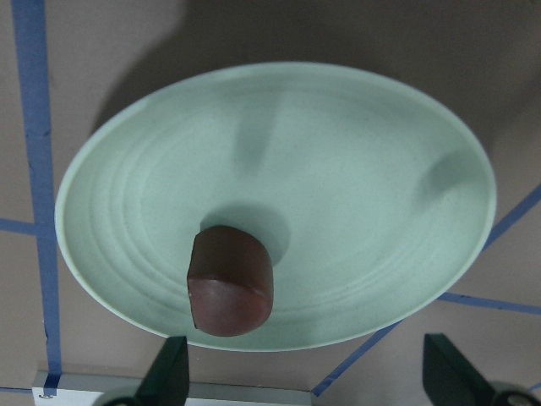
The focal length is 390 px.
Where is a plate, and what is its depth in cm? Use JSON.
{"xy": [363, 186], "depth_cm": 18.8}
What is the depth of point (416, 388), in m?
0.41
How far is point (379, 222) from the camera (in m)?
0.21
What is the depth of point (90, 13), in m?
0.13
